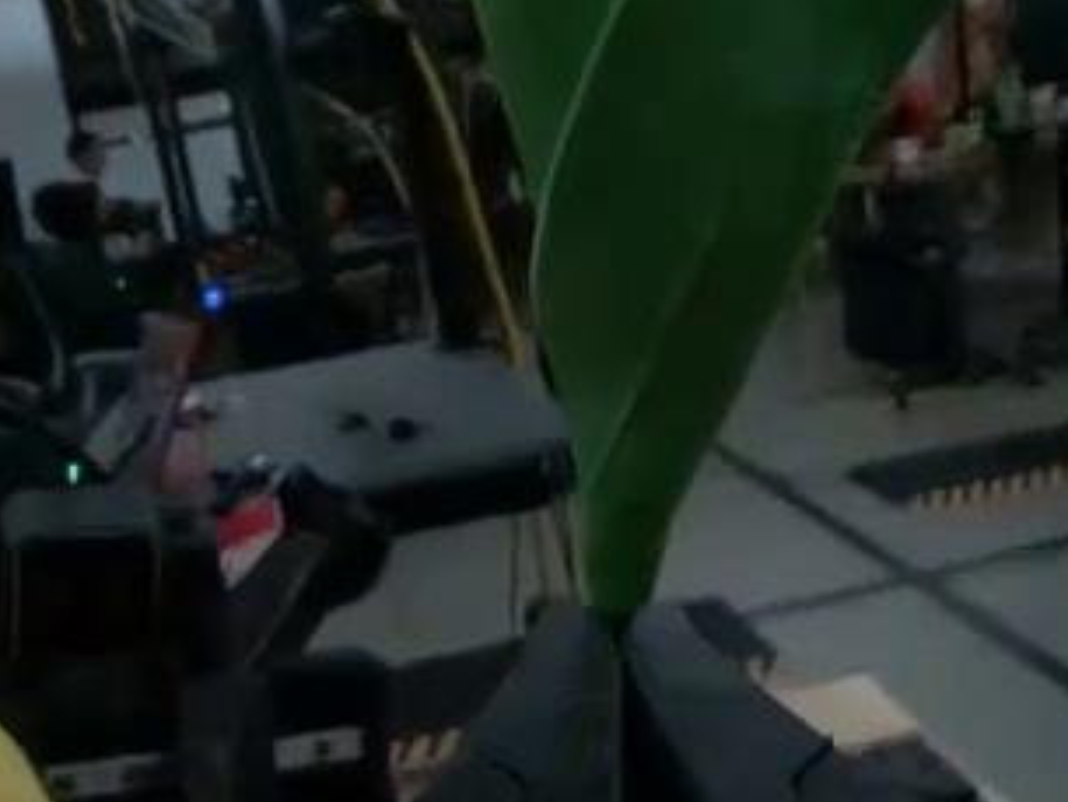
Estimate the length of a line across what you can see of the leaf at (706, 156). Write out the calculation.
Real size: about 2.2 cm
Endpoints: (583, 92), (819, 215)
Size in the image = sqrt((819 - 583)^2 + (215 - 92)^2) = 266 px
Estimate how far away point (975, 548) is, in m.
2.967
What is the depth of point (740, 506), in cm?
365.8
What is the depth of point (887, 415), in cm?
422.0
